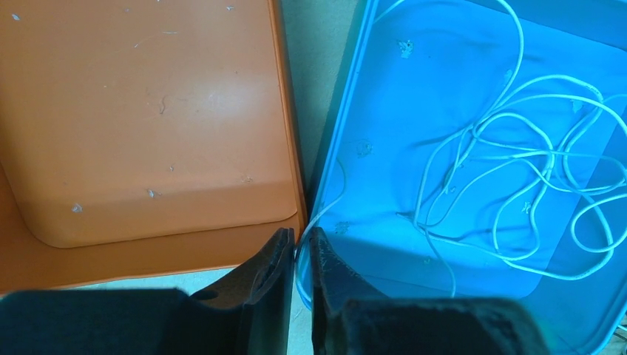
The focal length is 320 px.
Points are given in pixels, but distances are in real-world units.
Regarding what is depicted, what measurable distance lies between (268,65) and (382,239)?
13.5 centimetres

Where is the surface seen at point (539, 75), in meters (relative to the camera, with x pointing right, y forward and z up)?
(0.137, 0.194, 0.065)

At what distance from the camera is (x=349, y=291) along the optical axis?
7.7 centimetres

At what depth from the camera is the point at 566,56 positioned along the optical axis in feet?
0.630

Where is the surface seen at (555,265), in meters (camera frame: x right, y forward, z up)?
(0.169, 0.224, -0.061)

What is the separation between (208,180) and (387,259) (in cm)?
13.3

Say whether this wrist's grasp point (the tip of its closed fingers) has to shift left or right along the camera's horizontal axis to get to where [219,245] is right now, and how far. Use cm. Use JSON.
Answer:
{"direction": "left", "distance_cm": 5.1}

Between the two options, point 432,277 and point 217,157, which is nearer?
point 217,157

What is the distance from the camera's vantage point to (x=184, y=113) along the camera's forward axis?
0.192m

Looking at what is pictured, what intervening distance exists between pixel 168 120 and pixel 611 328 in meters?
0.286

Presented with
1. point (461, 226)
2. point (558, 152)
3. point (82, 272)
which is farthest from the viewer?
point (461, 226)

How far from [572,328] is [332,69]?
0.721 ft

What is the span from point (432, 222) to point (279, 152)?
4.50 inches

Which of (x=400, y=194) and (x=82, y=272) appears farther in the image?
(x=400, y=194)

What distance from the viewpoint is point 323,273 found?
0.089m

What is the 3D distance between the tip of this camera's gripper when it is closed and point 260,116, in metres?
0.083

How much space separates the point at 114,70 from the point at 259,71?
0.277 ft

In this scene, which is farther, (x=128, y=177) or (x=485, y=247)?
(x=485, y=247)

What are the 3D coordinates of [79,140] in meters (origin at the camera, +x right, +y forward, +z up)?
(-0.147, 0.193, 0.025)

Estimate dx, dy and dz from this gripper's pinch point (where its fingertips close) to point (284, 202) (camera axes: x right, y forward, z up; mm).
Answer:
(-15, 61, 11)

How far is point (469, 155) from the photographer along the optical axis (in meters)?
0.206

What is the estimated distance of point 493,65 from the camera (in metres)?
0.192

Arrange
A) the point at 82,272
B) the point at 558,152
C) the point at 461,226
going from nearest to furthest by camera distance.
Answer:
the point at 82,272
the point at 558,152
the point at 461,226

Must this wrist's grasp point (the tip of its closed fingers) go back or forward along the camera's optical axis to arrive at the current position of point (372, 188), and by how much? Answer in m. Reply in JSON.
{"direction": "forward", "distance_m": 0.062}

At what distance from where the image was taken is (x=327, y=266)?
0.094 metres

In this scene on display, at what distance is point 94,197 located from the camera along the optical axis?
7.97 inches

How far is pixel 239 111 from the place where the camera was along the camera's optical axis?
0.193 m
